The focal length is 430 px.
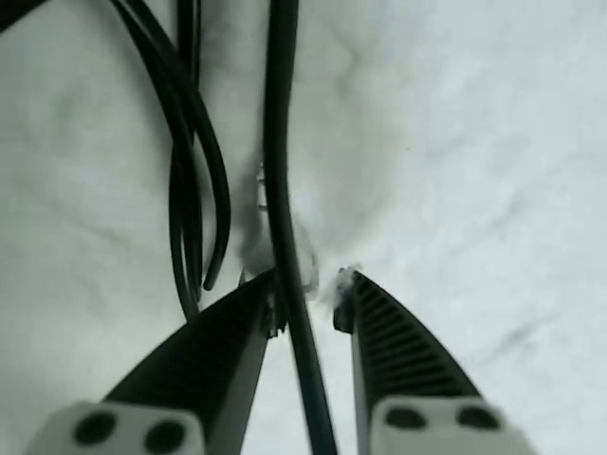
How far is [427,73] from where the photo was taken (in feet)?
0.355

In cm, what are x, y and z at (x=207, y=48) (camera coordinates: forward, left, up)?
(10.6, 2.2, 4.3)

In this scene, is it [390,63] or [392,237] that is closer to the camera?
[390,63]

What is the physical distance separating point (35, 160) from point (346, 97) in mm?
88

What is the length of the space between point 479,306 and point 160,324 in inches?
4.20

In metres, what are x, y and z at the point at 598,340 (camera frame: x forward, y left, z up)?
(0.145, -0.102, -0.040)

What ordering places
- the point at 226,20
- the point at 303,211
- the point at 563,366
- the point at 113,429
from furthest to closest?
the point at 563,366
the point at 303,211
the point at 226,20
the point at 113,429

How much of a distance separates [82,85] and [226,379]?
0.269 feet

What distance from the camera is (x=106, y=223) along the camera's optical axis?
0.131m

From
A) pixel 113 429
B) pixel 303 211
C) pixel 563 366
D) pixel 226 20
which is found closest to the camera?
pixel 113 429

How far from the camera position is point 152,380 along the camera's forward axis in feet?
0.290

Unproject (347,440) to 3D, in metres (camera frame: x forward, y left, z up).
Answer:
(0.172, -0.020, -0.087)

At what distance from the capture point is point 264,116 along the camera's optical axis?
4.39 inches

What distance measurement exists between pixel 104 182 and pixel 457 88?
3.93 inches

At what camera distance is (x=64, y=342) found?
0.501ft

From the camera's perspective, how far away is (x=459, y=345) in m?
0.149

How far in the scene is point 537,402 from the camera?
15.9cm

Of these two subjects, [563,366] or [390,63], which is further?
[563,366]

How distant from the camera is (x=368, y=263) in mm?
134

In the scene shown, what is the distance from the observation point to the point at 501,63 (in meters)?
0.107

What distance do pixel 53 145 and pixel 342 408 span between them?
0.132 m

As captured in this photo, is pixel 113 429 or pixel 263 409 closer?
pixel 113 429

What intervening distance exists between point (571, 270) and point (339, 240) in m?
0.072
